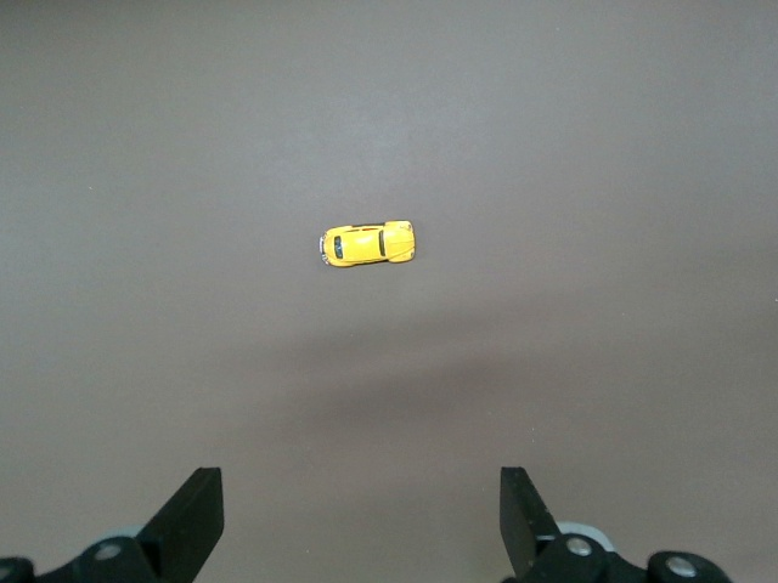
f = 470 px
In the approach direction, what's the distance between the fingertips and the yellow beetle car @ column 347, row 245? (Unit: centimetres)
about 37.8 cm
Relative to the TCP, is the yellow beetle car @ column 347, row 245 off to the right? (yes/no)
no
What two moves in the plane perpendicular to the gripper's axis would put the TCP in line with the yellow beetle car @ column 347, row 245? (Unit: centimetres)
left 4.2 cm / up 8.7 cm
